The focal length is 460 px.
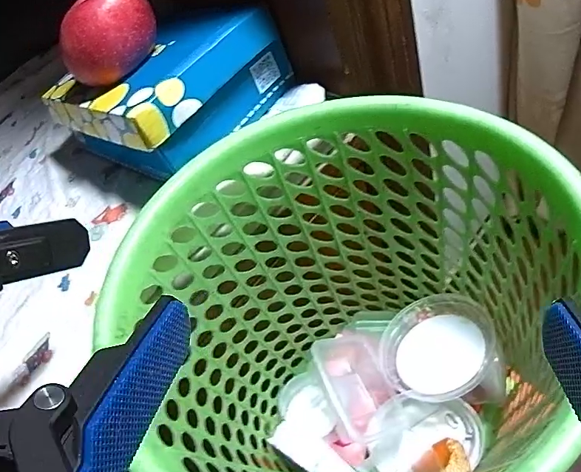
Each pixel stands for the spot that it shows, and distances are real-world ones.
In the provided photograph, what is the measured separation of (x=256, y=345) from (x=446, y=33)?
39.1 centimetres

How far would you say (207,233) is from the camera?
1.021ft

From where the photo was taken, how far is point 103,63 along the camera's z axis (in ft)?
1.06

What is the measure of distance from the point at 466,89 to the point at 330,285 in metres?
0.36

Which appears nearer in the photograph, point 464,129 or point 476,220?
point 464,129

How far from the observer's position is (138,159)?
368 mm

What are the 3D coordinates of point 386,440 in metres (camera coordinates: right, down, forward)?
(0.073, 0.172, 0.346)

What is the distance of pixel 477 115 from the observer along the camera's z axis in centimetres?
24.5

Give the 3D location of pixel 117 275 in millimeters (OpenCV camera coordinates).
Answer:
(-101, 25, 252)

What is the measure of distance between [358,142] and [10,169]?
1.602ft

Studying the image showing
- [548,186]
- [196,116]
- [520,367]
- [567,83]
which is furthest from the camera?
[567,83]

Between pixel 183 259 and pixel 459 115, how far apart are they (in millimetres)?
197

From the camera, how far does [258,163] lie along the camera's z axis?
1.059ft

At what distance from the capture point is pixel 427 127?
0.27 metres

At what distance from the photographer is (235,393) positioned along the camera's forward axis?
33.0cm

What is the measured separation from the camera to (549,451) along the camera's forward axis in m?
0.13

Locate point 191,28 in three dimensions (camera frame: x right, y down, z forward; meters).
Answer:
(-0.094, -0.180, 0.371)

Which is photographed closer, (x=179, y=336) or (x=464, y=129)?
(x=179, y=336)

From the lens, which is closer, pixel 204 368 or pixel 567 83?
pixel 204 368

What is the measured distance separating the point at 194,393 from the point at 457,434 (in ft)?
0.69

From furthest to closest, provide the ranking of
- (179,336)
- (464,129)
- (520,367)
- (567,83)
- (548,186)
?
1. (567,83)
2. (520,367)
3. (464,129)
4. (548,186)
5. (179,336)

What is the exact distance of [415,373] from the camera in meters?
0.35

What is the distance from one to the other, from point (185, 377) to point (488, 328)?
0.23 m
